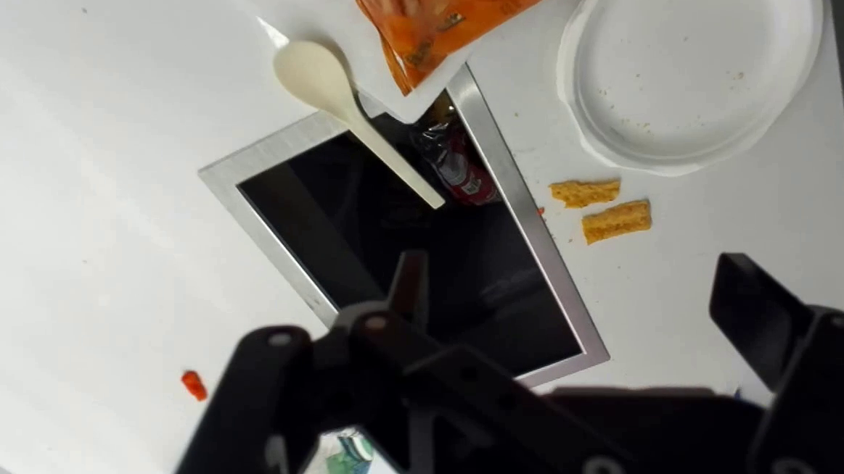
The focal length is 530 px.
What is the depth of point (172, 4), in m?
0.295
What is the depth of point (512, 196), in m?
0.362
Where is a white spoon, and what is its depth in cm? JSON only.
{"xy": [310, 74], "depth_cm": 31.4}
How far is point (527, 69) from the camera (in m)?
0.320
